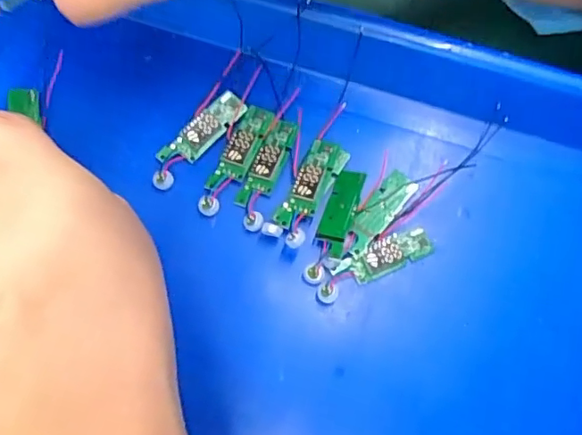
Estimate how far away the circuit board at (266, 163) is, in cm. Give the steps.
Opposite edges: (287, 121), (244, 207)
Real span ≈ 4.0 cm
Span in pixels = √((287 − 244)² + (207 − 121)²) = 96 px
Focal length ≈ 560 px
Depth = focal length × real span / span in pixels = 560 × 4.0 / 96 = 23.3 cm
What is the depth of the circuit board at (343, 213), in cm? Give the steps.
Opposite edges: (357, 172), (328, 256)
Real span ≈ 3.6 cm
Span in pixels = √((357 − 328)² + (256 − 172)²) = 89 px
Depth = focal length × real span / span in pixels = 560 × 3.6 / 89 = 22.7 cm
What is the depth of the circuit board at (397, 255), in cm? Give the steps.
Opposite edges: (352, 271), (427, 236)
Real span ≈ 3.3 cm
Span in pixels = √((427 − 352)² + (271 − 236)²) = 83 px
Depth = focal length × real span / span in pixels = 560 × 3.3 / 83 = 22.3 cm
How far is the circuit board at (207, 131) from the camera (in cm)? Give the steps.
Opposite edges: (160, 162), (233, 92)
Real span ≈ 4.3 cm
Span in pixels = √((233 − 160)² + (162 − 92)²) = 101 px
Depth = focal length × real span / span in pixels = 560 × 4.3 / 101 = 23.8 cm
